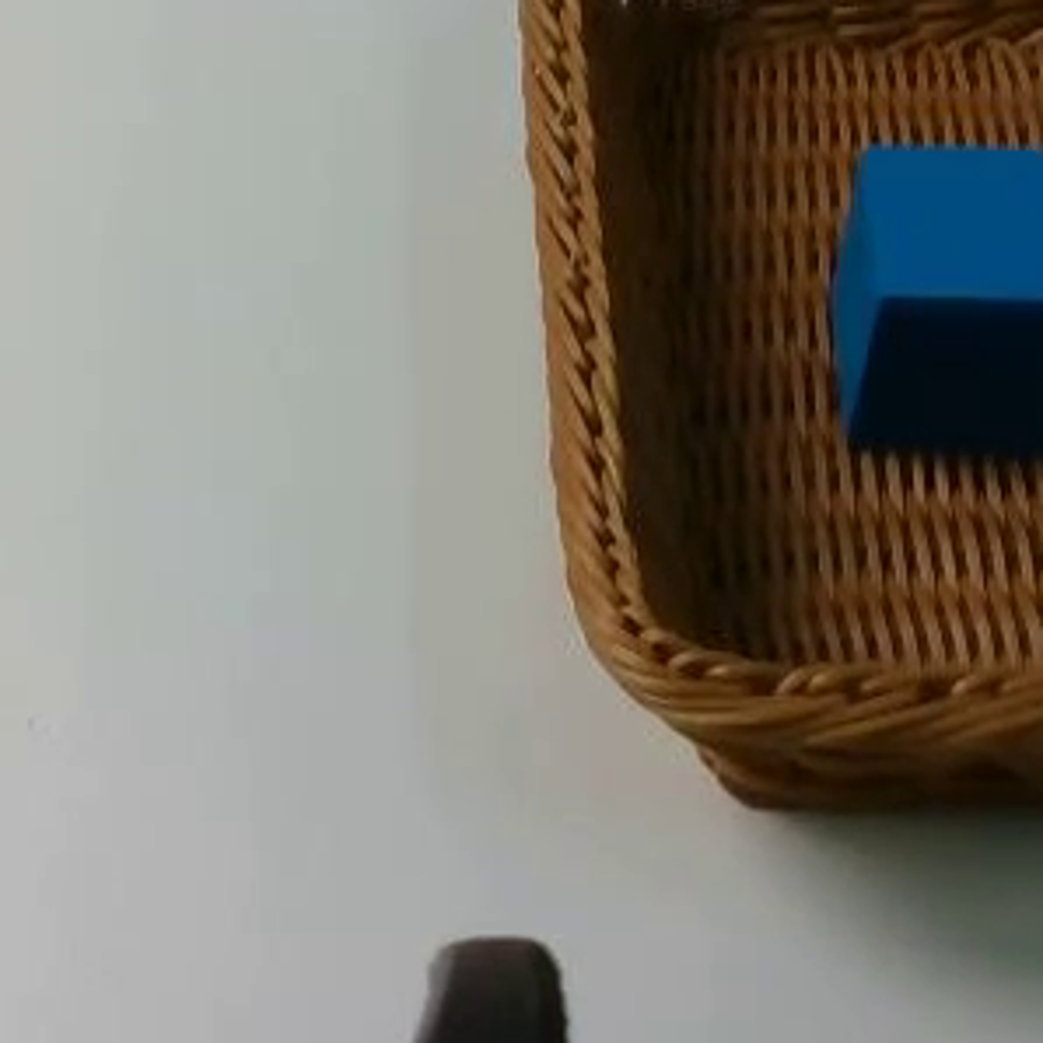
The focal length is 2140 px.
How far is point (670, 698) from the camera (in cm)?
39.5
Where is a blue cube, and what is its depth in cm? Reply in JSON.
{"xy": [967, 288], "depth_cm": 46.4}
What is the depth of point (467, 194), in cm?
58.3
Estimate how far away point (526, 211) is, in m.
0.578
